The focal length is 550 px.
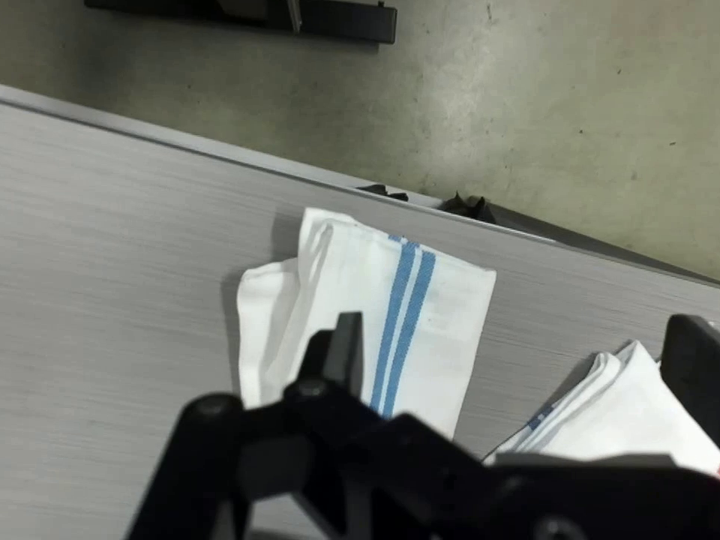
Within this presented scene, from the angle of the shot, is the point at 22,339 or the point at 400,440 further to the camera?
the point at 22,339

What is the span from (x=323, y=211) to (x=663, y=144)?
1.20 meters

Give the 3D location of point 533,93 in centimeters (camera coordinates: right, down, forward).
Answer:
(39.9, -40.6, 123.5)

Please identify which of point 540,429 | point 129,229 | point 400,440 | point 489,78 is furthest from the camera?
point 489,78

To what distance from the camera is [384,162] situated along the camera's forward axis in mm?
1275

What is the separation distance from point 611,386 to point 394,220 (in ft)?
0.69

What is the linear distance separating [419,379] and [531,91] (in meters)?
1.03

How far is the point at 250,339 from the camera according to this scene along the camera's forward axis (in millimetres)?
392

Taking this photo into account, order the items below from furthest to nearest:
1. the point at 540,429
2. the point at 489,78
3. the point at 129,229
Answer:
the point at 489,78, the point at 540,429, the point at 129,229

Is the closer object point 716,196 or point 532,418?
point 532,418

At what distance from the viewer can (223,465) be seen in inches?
3.63

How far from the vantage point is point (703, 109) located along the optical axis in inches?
49.28

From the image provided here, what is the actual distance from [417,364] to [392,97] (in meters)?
0.96

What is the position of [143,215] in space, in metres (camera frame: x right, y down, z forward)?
(-0.139, -0.035, 0.372)

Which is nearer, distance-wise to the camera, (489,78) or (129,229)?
(129,229)

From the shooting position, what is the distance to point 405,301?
0.38 m

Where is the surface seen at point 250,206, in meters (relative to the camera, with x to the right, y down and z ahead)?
(-0.072, -0.042, 0.376)

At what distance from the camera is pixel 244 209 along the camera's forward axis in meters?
0.38

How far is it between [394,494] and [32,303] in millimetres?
364

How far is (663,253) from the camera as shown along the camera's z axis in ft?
4.32

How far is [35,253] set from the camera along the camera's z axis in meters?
0.37

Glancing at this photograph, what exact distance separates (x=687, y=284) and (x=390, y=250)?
242 millimetres

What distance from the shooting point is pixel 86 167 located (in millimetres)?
363
